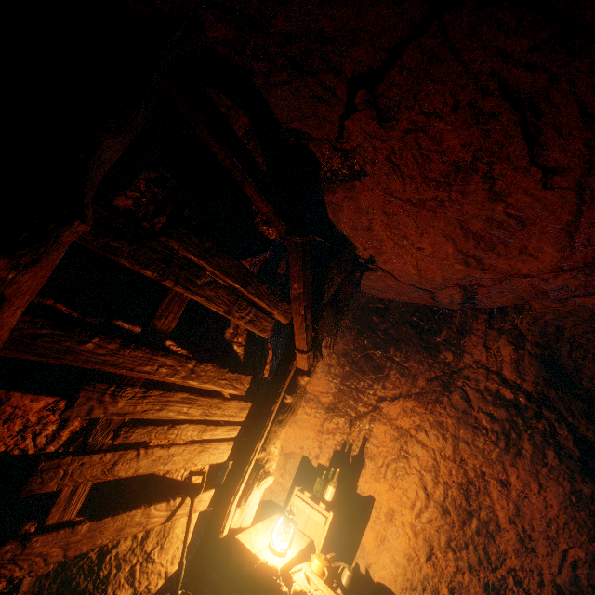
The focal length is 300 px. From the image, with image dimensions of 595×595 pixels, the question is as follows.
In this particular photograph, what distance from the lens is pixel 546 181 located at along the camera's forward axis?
6.56 ft

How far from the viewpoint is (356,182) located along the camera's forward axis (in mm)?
3057

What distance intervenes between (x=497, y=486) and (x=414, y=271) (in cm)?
313

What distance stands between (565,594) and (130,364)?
5.62 m

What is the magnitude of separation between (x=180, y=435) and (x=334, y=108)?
311 cm

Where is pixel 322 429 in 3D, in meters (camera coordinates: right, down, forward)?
(0.44, 2.36, 5.34)

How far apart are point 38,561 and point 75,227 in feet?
7.30

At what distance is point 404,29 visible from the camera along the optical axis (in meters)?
1.62

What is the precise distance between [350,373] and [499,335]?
8.18ft

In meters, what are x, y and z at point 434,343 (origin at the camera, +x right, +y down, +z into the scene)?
(2.37, 0.79, 5.13)

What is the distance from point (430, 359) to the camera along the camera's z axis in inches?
200

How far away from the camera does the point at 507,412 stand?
4125 millimetres

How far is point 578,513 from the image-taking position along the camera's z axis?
3.65 metres

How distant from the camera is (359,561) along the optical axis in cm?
439

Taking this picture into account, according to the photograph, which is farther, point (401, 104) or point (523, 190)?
point (523, 190)

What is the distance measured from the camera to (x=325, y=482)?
4.45m

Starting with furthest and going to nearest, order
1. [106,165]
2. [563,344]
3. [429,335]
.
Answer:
[429,335] > [563,344] > [106,165]

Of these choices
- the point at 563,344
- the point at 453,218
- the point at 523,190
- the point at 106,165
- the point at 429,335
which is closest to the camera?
the point at 106,165

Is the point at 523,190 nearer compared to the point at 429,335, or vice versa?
the point at 523,190

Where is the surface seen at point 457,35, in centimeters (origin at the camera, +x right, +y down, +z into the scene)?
(84, -137, 156)

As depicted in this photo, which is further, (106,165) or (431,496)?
(431,496)

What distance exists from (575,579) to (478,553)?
1.05 meters

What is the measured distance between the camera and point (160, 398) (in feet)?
8.09
